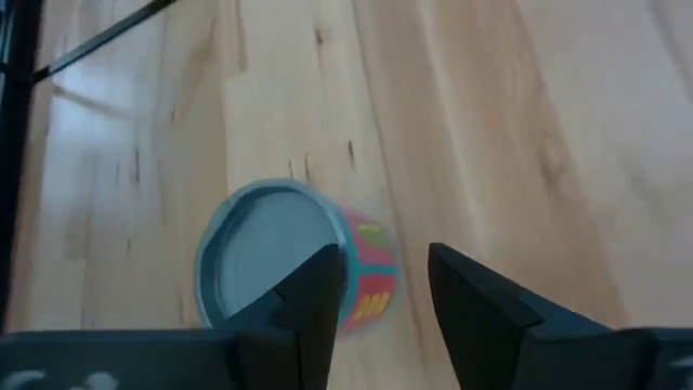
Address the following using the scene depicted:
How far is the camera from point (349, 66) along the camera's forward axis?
0.633 ft

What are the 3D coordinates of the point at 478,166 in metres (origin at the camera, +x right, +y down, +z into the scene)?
(0.057, -0.014, 0.156)

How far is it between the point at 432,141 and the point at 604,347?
0.437ft

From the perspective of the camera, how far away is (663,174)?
0.129 m

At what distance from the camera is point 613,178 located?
5.31 inches

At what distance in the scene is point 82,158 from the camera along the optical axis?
10.86 inches

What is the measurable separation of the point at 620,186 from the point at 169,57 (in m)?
0.286

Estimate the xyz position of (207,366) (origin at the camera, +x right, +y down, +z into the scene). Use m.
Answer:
(-0.015, 0.018, 0.036)

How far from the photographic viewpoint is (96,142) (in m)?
0.273

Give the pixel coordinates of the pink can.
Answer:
[292,265]

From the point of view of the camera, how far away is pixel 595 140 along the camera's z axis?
14.0 centimetres

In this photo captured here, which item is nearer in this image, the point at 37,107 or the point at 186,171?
the point at 186,171

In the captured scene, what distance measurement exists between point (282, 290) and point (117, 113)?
0.889 ft

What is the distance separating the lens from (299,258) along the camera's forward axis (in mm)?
120

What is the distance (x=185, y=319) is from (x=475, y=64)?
0.686ft

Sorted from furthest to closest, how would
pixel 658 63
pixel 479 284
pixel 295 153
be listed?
pixel 295 153 → pixel 658 63 → pixel 479 284

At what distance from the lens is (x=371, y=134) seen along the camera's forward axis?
0.589ft

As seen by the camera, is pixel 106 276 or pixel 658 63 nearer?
pixel 658 63
